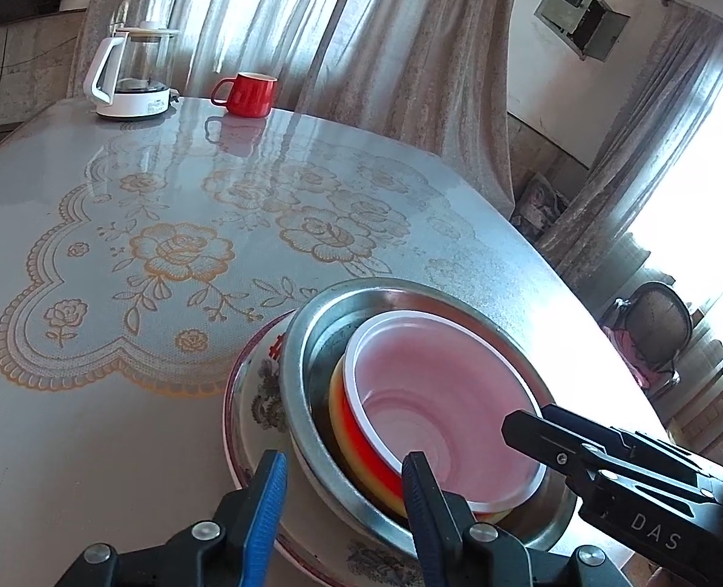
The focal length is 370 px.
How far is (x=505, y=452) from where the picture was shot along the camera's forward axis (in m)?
0.176

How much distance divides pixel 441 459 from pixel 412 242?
0.310 m

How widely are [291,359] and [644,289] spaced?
7.673ft

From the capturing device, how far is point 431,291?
0.791ft

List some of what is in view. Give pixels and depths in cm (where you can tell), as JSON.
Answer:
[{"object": "floral plate", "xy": [258, 406], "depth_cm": 16.5}, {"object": "steel bowl", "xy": [306, 352], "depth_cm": 16.6}, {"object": "chair", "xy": [657, 321], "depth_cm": 167.0}, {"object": "lace-patterned cloth", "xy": [152, 255]}, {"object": "red mug", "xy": [248, 95], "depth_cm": 62.3}, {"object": "glass kettle", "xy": [130, 83]}]

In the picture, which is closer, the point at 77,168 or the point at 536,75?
the point at 77,168

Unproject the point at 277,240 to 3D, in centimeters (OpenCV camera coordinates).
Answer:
(-8.0, -5.2, 35.0)

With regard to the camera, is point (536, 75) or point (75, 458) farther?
point (536, 75)

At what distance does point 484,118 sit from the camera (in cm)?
184.3

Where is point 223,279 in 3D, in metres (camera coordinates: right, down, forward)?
(-0.108, -0.013, 0.279)

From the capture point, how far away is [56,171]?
0.317 metres

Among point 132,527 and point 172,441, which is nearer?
point 132,527

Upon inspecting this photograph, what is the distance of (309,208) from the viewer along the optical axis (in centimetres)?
42.8

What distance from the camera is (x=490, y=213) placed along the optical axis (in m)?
0.746

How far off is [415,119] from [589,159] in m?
1.643

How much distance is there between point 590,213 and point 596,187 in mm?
192

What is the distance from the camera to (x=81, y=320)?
0.197 m

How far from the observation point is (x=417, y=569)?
0.128 metres
